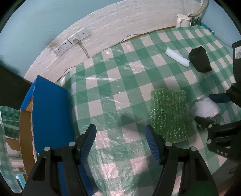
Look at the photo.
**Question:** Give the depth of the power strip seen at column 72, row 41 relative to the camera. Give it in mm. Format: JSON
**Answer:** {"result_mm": 549}

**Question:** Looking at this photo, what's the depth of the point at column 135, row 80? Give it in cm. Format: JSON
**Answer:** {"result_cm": 20.2}

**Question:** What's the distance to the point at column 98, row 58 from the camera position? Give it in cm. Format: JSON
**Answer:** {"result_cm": 23.4}

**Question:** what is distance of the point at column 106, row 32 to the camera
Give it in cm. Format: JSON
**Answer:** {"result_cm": 58.9}

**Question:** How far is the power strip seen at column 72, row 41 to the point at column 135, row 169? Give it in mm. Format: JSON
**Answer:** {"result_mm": 838}

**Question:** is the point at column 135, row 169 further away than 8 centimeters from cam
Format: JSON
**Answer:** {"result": true}

